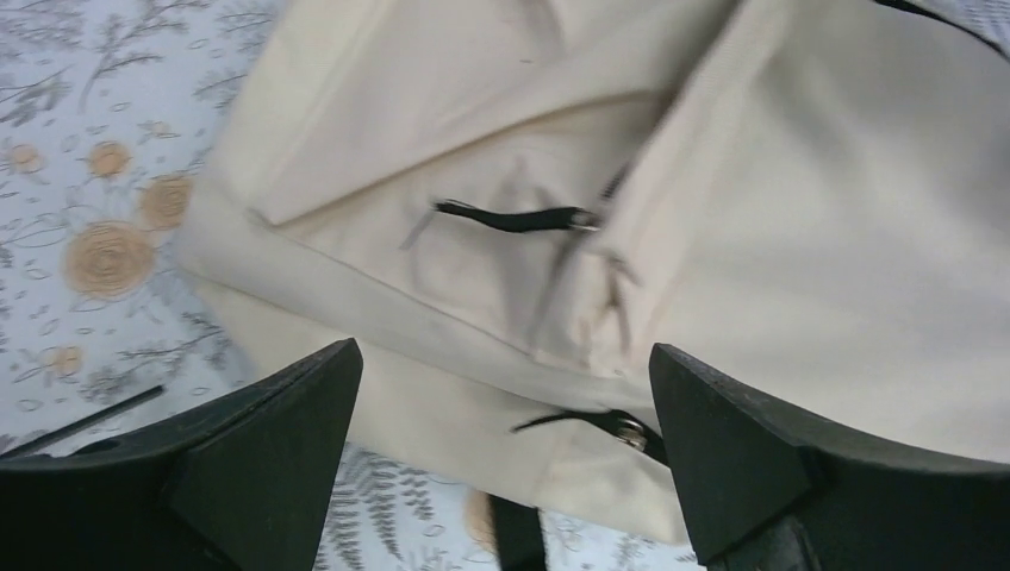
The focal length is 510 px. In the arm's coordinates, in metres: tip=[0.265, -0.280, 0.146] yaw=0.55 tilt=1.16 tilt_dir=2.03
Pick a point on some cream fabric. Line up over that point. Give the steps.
Cream fabric: pixel (804, 115)
Going straight down, the gripper lands at: (468, 381)
Error right in the picture ≈ 0.137 m
Error up in the picture ≈ 0.113 m
Picture right, in the arm's axes = (cos(yaw), sin(yaw)) = (cos(0.55), sin(0.55)) = (0.853, 0.523)
Picture up, in the arm's axes = (-sin(yaw), cos(yaw)) = (-0.523, 0.853)
Move = error right × picture right + error up × picture up = 0.137 × (0.853, 0.523) + 0.113 × (-0.523, 0.853) = (0.058, 0.168) m
Goal = tip + move = (0.265, -0.280) + (0.058, 0.168) = (0.323, -0.112) m
Distance to move = √(0.058² + 0.168²) = 0.178 m
Already lined up (within 0.02 m)? 0.178 ≥ 0.02, so no
